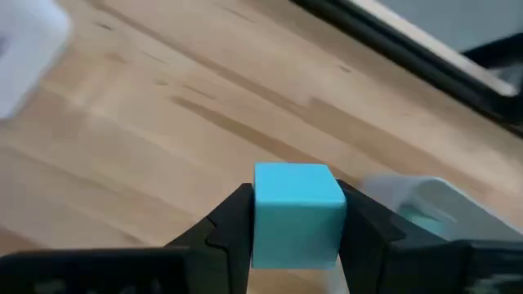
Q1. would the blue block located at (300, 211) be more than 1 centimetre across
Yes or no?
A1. Yes.

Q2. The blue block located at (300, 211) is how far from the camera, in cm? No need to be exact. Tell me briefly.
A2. The depth of the blue block located at (300, 211) is 9 centimetres.

